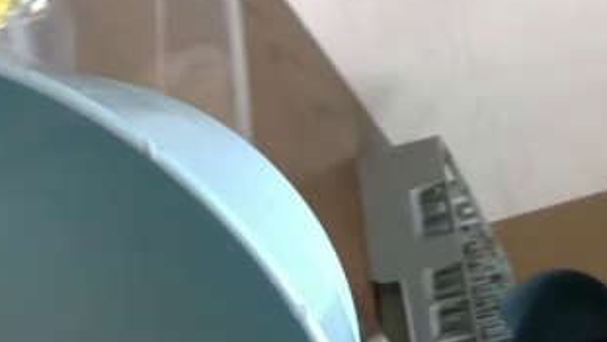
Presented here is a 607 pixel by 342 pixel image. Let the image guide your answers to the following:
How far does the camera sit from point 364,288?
64.4 cm

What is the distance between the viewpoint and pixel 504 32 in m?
0.759

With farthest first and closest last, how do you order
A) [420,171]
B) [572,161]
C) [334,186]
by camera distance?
[572,161]
[420,171]
[334,186]

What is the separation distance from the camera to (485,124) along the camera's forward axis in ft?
3.061

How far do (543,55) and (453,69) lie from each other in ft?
0.398

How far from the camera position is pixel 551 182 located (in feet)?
3.723

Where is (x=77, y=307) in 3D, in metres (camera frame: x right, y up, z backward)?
(-0.046, -0.028, -0.132)

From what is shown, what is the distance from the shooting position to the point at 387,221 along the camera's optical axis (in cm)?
69.7

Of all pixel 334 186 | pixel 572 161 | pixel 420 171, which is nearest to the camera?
pixel 334 186

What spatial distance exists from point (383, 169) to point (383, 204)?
1.78 inches

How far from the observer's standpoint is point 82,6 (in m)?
0.305

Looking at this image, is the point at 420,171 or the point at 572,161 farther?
the point at 572,161

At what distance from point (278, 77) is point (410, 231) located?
22.3 cm

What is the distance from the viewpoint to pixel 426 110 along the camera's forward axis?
34.75 inches

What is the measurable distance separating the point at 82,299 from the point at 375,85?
715mm

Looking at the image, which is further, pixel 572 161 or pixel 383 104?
pixel 572 161

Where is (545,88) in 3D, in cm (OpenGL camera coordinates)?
(34.2, 11.6, -87.3)

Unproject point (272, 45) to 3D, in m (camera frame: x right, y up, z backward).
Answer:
(-0.028, 0.118, -0.612)

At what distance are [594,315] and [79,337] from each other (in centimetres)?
88.9

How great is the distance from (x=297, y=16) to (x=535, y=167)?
1.893 feet

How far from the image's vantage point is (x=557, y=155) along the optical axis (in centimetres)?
104.9

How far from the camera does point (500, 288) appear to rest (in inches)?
39.29
